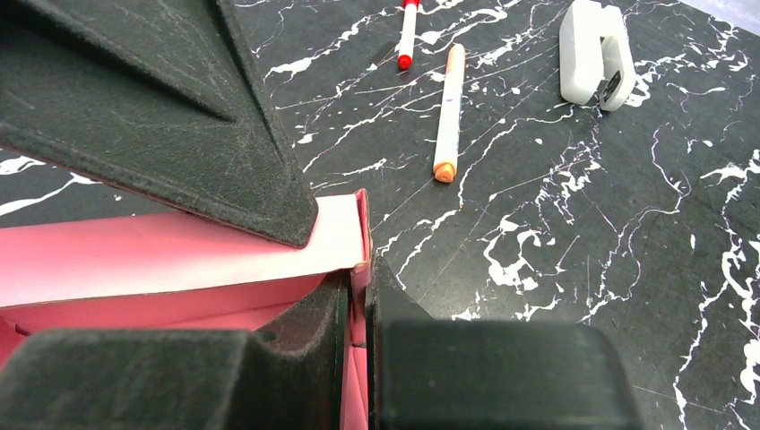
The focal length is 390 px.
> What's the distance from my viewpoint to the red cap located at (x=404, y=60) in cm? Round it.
Somewhere near 27 cm.
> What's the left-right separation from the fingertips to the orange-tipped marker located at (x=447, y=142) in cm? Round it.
It comes to 5 cm right.
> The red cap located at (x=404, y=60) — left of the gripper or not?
Nope.
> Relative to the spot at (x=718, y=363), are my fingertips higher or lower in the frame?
The fingertips are higher in the frame.
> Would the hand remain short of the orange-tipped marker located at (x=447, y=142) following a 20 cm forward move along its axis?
Nope.
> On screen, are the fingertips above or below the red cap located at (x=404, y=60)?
The fingertips appear below the red cap located at (x=404, y=60) in the image.
